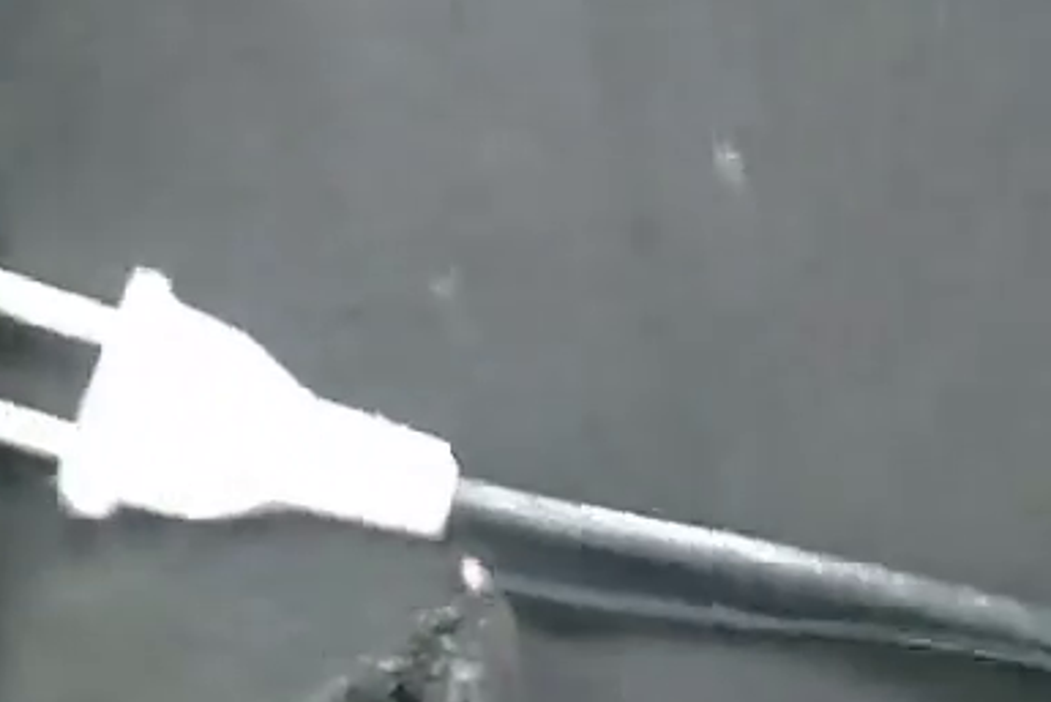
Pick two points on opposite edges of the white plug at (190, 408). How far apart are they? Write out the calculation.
True size ≈ 2.3 cm
Opposite edges: (184, 517), (196, 312)
Size in the image = √((196 − 184)² + (517 − 312)²) = 205 px
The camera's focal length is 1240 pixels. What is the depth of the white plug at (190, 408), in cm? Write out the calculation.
Depth = focal length × true size / size in the image = 1240 × 2.3 / 205 = 13.9 cm
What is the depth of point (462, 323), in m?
0.149
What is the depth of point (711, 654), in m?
0.159
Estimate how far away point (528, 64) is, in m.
0.152
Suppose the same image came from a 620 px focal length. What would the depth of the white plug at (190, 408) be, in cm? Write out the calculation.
Depth = focal length × true size / size in the image = 620 × 2.3 / 205 = 7.0 cm
